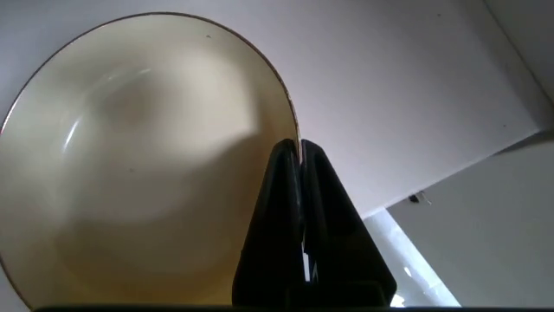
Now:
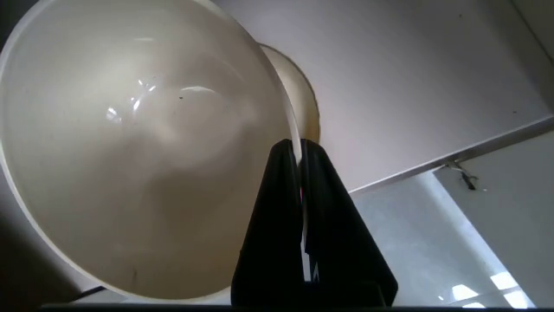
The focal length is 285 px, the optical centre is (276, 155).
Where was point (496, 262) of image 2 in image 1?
[420, 265]
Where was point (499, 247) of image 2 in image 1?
[433, 256]
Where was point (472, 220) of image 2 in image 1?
[406, 231]
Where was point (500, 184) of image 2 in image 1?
[449, 197]
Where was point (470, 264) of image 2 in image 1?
[399, 271]
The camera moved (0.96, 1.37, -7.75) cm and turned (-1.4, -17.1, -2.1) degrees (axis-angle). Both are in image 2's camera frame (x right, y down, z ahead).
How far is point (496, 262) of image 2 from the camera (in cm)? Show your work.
Same point in image 1: (420, 265)
Lens distortion: small
With the camera's turn undone = (420, 265) rotated by (1.4, 17.1, 2.1) degrees = (542, 290)
Disparity in x = 542 - 496 = 46 px
Pixels from centre = 542 - 276 = 266 px
Depth = (focal length * move right - pixels from centre * move ahead) / disparity = (285 * 0.96 - 266 * (-7.75)) / 46 = (273.6 - (-2061.5)) / 46 = 2335.1 / 46 = 50.8 cm
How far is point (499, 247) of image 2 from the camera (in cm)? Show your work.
Same point in image 1: (433, 256)
Lens distortion: small
With the camera's turn undone = (433, 256) rotated by (1.4, 17.1, 2.1) degrees = (563, 282)
Disparity in x = 563 - 499 = 64 px
Pixels from centre = 563 - 276 = 287 px
Depth = (focal length * move right - pixels from centre * move ahead) / disparity = (285 * 0.96 - 287 * (-7.75)) / 64 = (273.6 - (-2224.25)) / 64 = 2497.85 / 64 = 39.0 cm
